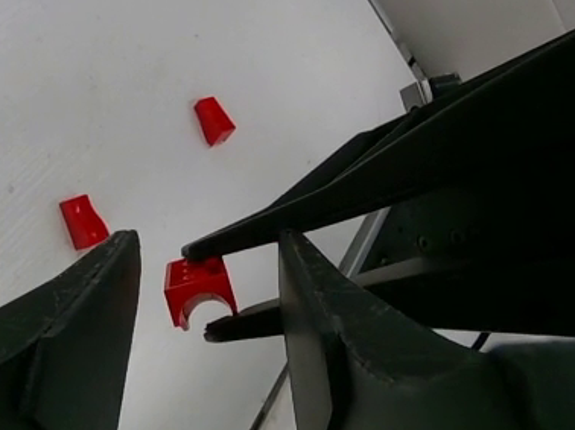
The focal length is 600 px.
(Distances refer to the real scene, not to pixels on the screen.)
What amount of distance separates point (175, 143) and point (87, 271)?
32.4 centimetres

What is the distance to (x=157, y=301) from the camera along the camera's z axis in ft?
1.299

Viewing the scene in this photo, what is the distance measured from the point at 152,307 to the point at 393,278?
0.888 feet

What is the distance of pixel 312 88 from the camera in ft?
1.801

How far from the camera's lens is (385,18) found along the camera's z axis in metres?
0.690

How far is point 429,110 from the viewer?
151 mm

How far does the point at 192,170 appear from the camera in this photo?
1.421 feet

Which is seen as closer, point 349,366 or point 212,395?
point 349,366

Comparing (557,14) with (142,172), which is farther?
(557,14)

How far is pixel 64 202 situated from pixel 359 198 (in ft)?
0.851

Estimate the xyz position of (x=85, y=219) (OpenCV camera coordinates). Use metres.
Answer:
(-0.123, 0.003, 0.354)

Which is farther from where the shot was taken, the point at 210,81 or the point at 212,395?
the point at 210,81

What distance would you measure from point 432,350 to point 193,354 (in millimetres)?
353

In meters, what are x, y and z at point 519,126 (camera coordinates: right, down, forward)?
(0.049, -0.019, 0.132)

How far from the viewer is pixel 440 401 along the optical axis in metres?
0.045

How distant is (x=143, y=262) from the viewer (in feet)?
1.287

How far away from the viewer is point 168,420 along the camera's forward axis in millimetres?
389

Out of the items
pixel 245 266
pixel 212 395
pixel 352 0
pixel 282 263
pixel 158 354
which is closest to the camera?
pixel 282 263

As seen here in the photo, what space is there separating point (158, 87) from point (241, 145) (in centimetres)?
8.4

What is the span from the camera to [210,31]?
0.469 m

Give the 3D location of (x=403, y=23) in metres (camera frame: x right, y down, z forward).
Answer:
(0.138, -0.229, 0.714)

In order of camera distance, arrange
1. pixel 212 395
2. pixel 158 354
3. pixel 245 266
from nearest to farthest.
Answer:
1. pixel 158 354
2. pixel 212 395
3. pixel 245 266
